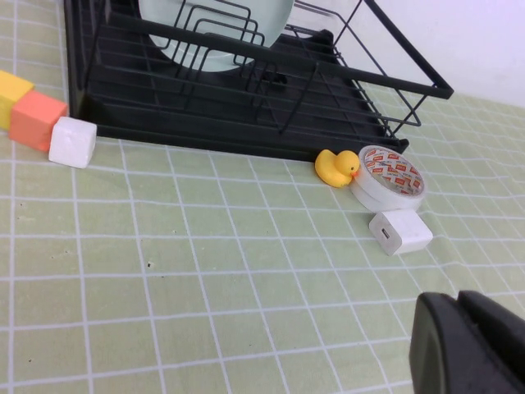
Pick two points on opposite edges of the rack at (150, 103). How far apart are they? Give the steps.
Real span ≈ 44.8 cm
Edge pixels: (69, 80), (444, 80)
Span in pixels = 444 - 69 = 375 px
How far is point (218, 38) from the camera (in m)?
0.460
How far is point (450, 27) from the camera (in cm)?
90.0
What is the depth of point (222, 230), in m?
0.479
